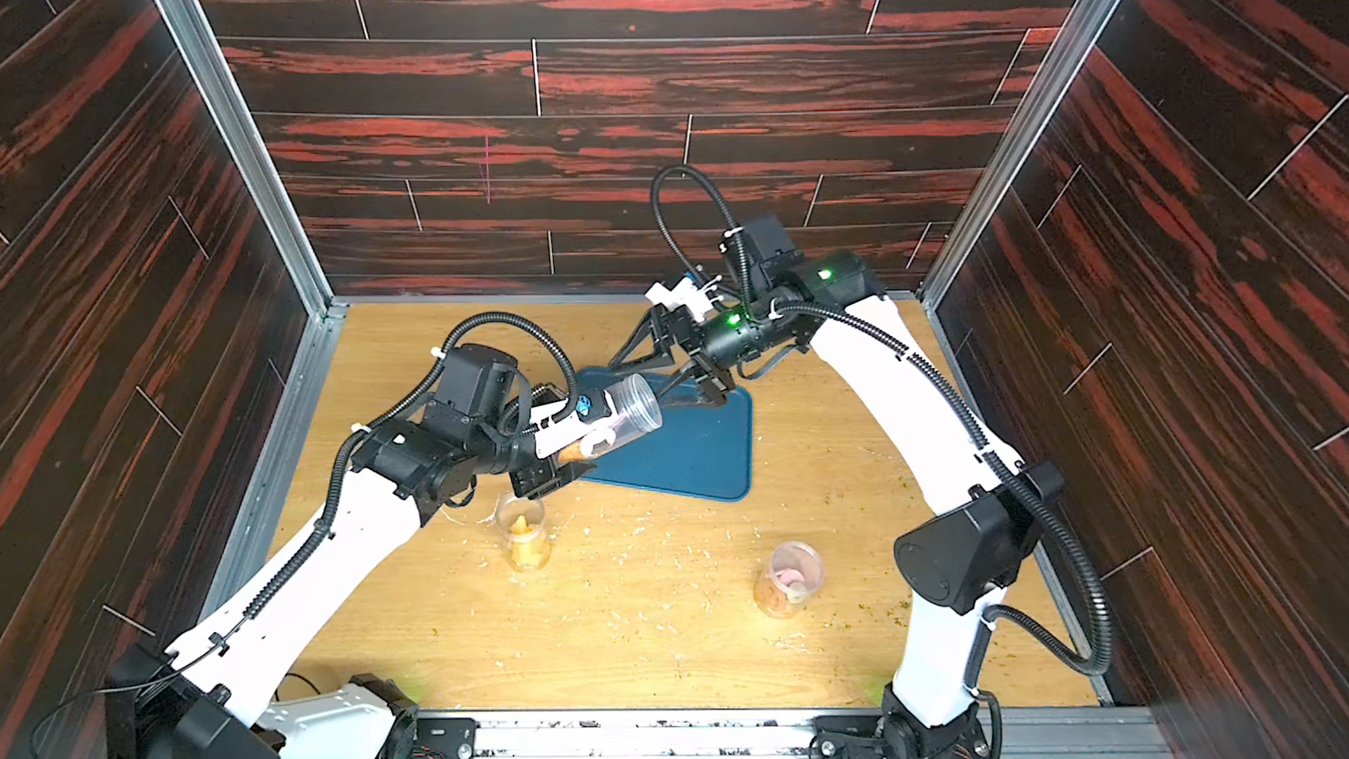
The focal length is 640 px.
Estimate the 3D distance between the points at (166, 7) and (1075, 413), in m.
1.325
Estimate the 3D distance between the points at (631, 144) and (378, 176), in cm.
41.1
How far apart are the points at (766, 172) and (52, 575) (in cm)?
104.9
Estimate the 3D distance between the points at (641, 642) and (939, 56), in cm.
90.3
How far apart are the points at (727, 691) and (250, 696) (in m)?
0.588
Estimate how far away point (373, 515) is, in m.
0.489
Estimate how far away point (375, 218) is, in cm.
109.6
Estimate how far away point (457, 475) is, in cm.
54.7
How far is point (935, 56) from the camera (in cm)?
89.0
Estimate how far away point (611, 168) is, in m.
1.016
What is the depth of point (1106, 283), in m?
0.825
